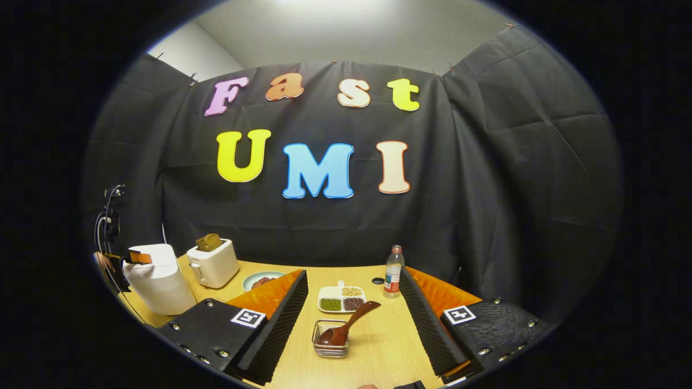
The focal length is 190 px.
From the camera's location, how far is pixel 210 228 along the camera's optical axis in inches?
33.12

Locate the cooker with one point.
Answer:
(157,286)

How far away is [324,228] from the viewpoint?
895 mm

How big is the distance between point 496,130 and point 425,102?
1.669 feet

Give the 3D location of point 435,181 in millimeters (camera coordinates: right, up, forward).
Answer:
(465, 79, 873)

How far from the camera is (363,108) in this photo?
930 millimetres

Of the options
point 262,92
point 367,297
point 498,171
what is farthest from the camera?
point 262,92

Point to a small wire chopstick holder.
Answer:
(331, 344)

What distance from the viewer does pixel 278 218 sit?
889mm

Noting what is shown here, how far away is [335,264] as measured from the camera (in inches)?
35.07

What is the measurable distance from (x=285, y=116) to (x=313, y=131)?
0.194 meters

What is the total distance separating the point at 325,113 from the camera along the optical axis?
2.982 ft

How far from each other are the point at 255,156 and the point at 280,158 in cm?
14.2

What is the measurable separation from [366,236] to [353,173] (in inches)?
14.26

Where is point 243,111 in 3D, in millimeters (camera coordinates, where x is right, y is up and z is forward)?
(-590, 537, 831)

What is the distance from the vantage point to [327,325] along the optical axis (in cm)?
38.3

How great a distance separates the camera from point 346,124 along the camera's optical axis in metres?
0.918

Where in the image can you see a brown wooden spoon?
(348, 325)

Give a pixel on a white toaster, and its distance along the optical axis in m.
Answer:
[214, 263], 0.494 m

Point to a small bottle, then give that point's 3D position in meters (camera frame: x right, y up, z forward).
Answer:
(393, 272), at (0.140, -0.262, 0.489)

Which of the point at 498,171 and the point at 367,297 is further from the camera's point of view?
the point at 498,171

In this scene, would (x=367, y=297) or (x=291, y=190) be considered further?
(x=291, y=190)
